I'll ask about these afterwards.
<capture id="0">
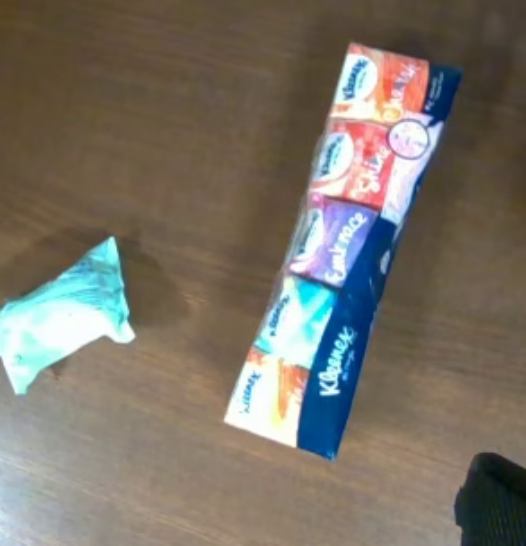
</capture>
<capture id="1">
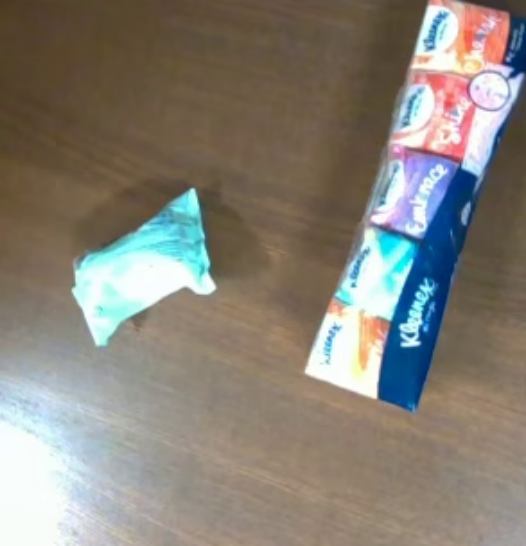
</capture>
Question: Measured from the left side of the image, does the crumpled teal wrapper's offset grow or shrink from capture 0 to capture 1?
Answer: grow

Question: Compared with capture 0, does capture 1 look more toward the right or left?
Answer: left

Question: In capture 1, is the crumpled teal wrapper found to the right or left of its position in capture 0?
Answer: right

